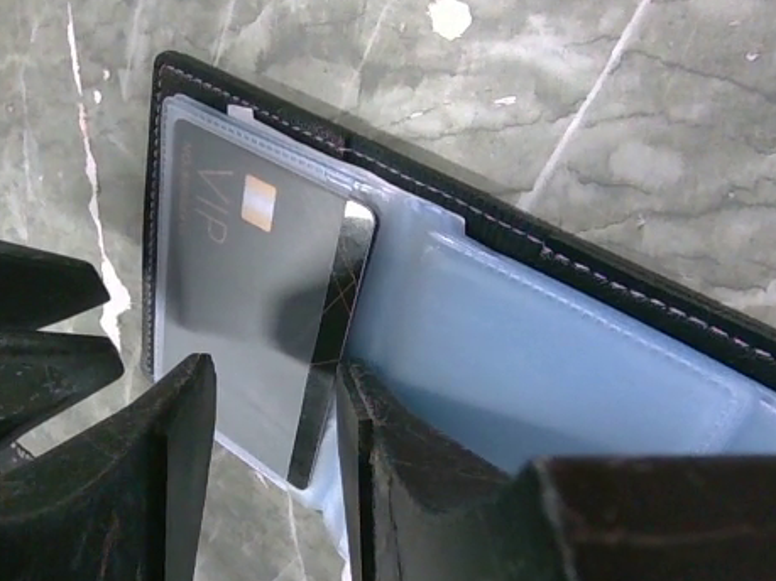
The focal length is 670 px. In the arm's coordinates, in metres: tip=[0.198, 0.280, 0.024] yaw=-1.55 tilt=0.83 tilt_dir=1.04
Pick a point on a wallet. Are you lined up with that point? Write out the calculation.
Wallet: at (509, 343)
Spot straight below the gripper: (308, 350)
Gap right in the picture ≈ 0.045 m
Gap up in the picture ≈ 0.019 m
Picture right, in the arm's axes = (cos(yaw), sin(yaw)) = (cos(-1.55), sin(-1.55)) = (0.021, -1.000)
Picture up, in the arm's axes = (-sin(yaw), cos(yaw)) = (1.000, 0.021)
Move = gap right × picture right + gap up × picture up = 0.045 × (0.021, -1.000) + 0.019 × (1.000, 0.021) = (0.020, -0.045) m
New position = tip + move = (0.198, 0.280) + (0.020, -0.045) = (0.218, 0.235) m
Distance to move = √(0.020² + (-0.045)²) = 0.049 m
Lined up (within 0.02 m)? 0.049 ≥ 0.02, so no
